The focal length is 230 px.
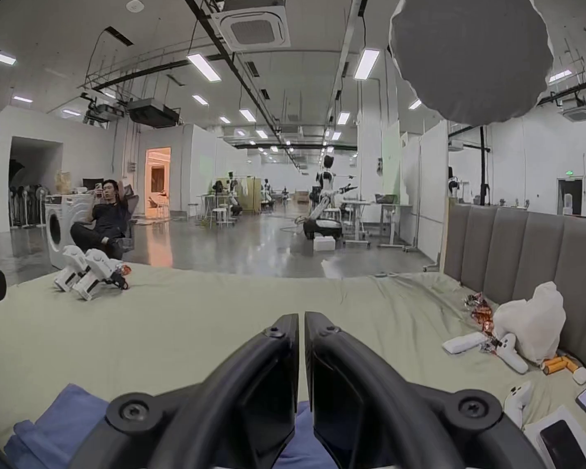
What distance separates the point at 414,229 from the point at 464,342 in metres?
3.316

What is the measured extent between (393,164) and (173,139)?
6.319m

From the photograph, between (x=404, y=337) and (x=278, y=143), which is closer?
(x=404, y=337)

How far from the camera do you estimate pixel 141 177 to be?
631.7 centimetres

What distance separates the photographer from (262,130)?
7.219 m

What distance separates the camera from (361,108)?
17.905ft

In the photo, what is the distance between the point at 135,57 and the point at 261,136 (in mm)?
4697

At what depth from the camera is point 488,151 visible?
554.8 cm

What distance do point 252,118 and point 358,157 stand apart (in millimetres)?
3741

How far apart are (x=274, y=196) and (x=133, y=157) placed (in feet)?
16.118

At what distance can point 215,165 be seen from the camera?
688.6cm

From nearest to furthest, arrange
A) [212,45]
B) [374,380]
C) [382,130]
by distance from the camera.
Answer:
1. [374,380]
2. [212,45]
3. [382,130]

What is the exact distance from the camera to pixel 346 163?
674.4 cm

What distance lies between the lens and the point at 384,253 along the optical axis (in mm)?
3307

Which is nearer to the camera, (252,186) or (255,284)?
(255,284)

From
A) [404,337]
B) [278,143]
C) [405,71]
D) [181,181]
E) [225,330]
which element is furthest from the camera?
[278,143]

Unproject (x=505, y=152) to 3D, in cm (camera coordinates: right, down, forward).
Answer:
(645.8, -235.1, 481.3)

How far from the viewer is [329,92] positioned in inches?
252.34

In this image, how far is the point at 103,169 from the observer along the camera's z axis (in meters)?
5.599

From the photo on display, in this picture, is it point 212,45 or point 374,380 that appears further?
point 212,45

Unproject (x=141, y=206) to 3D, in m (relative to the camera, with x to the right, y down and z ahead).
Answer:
(-4.696, -0.777, 6.252)

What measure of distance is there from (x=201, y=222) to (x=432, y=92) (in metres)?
5.727

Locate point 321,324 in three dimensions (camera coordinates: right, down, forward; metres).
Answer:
(0.011, 0.036, 0.088)
